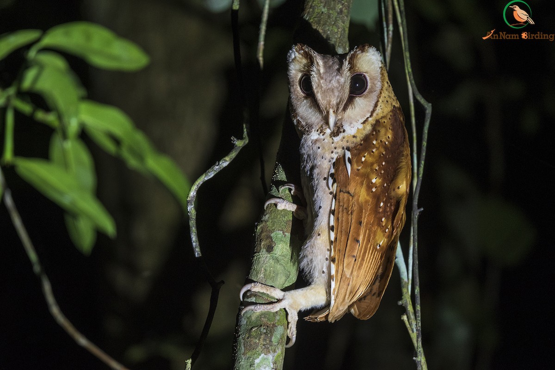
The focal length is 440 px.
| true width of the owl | 0.116 metres |
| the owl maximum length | 0.230 metres |
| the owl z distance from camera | 0.358 metres |
